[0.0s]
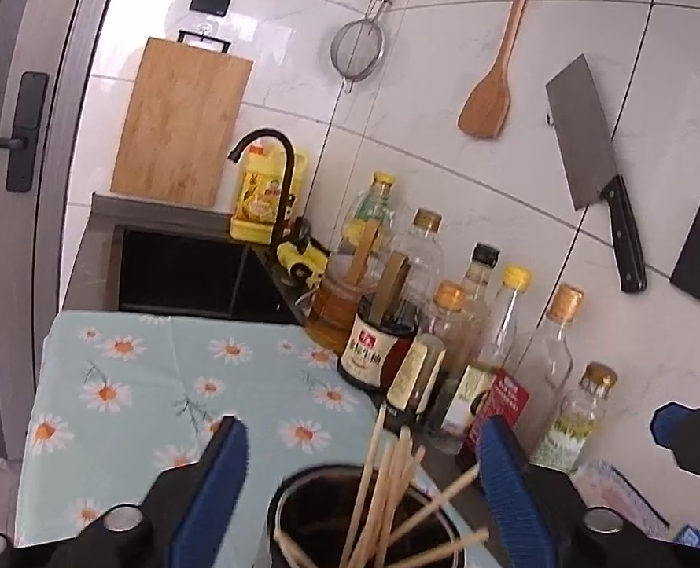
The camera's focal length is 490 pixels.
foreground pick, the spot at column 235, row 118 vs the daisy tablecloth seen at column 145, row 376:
daisy tablecloth seen at column 145, row 376
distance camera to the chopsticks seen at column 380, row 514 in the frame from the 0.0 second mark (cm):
24
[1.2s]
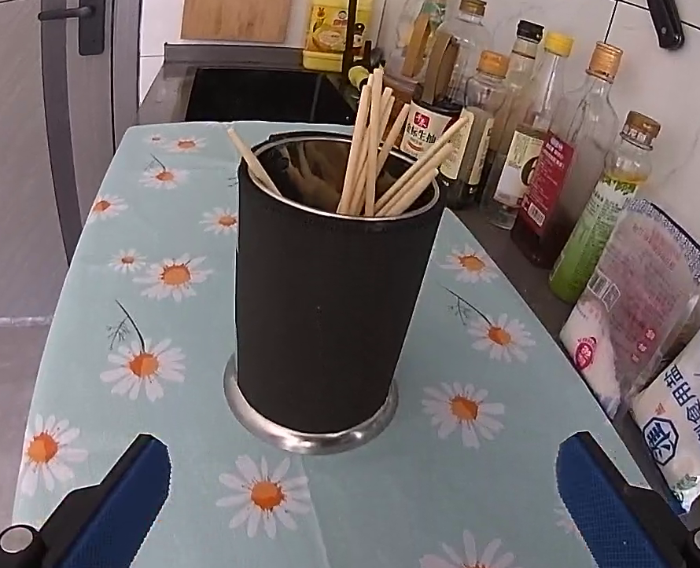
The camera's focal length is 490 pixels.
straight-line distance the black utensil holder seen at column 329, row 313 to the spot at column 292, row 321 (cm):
2
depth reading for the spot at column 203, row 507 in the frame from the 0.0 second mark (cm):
8
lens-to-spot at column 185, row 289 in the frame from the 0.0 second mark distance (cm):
110
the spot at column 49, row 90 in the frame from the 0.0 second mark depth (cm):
87
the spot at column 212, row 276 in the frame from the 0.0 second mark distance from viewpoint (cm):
112
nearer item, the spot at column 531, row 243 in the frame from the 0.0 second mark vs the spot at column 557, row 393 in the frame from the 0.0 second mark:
spot at column 557, row 393 in the frame from the 0.0 second mark
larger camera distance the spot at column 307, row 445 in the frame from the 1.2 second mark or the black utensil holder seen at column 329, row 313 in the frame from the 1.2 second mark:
spot at column 307, row 445 in the frame from the 1.2 second mark
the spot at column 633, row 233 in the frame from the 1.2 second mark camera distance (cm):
34
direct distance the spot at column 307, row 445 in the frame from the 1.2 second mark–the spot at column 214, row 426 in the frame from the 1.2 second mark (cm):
6
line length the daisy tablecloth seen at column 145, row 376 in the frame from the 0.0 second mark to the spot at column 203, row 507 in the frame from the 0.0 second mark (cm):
51
